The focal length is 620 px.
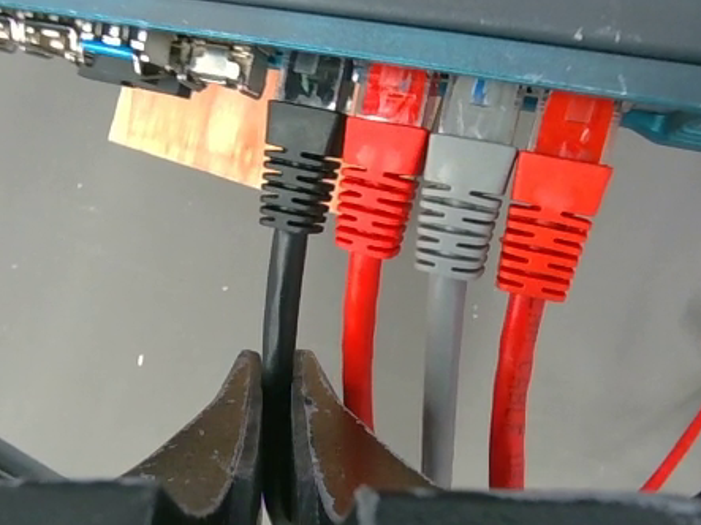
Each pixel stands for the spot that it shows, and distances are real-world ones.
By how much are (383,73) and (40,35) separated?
2.80 inches

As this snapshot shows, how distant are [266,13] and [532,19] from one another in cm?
4.0

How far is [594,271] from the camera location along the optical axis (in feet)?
1.187

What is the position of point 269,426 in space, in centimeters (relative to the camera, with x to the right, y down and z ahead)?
(-1.3, 2.5, 9.4)

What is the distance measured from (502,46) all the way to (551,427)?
0.323m

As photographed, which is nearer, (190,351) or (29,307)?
(190,351)

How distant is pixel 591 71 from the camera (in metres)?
0.086

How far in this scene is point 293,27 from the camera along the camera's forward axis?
96 millimetres

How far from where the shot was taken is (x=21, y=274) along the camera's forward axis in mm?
481

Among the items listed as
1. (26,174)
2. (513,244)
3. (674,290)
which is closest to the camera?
(513,244)

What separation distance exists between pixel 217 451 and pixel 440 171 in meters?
0.056

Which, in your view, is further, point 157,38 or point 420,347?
point 420,347

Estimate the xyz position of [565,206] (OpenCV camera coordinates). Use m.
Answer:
(0.033, -0.009, 0.099)

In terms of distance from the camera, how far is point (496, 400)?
4.32 inches

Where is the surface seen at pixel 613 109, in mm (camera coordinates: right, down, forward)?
(38, -22, 95)

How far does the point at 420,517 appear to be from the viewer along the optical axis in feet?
0.109

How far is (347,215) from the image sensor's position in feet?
0.358

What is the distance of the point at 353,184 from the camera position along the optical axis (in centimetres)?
10.7

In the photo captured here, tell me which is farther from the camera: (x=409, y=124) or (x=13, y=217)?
(x=13, y=217)

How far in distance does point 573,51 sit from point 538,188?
0.021 m

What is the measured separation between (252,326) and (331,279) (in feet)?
0.217

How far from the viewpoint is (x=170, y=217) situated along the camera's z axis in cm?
43.9

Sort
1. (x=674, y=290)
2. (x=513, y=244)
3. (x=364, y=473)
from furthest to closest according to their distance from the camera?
(x=674, y=290)
(x=513, y=244)
(x=364, y=473)
